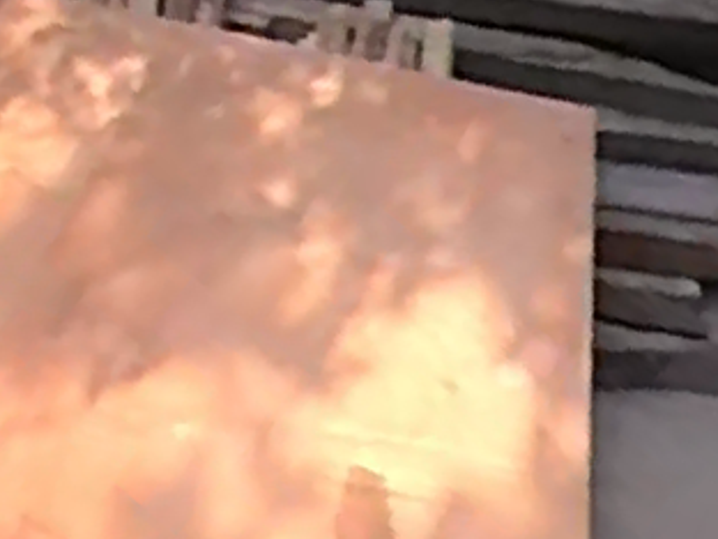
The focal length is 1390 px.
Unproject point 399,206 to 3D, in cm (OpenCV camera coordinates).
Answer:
(6.8, -10.8, 238.9)

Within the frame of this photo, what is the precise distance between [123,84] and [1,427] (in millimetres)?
892

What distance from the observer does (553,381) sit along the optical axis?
207.4 centimetres

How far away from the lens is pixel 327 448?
191.2 centimetres

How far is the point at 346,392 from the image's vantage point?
6.577 ft

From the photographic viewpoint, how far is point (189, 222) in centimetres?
227.2

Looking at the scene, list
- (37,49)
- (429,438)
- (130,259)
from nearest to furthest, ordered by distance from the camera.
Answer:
(429,438)
(130,259)
(37,49)

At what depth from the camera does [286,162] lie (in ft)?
8.029

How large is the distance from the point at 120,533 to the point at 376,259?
72.8 cm

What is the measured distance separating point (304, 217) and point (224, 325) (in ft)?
1.108

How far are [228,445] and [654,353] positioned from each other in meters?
0.970

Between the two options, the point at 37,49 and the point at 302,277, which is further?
the point at 37,49

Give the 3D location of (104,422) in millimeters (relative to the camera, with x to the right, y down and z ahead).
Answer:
(-346, 208, 1871)

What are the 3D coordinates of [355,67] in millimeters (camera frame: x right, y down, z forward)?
(-8, -389, 2708)

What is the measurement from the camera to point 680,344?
102.04 inches

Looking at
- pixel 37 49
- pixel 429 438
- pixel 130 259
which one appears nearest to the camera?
pixel 429 438

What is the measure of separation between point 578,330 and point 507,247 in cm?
23.7

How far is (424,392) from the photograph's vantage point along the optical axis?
2.017m

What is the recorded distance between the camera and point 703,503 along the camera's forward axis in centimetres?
224.1

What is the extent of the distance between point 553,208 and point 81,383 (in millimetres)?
946

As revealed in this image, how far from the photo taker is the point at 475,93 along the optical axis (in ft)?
8.508

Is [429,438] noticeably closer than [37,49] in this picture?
Yes
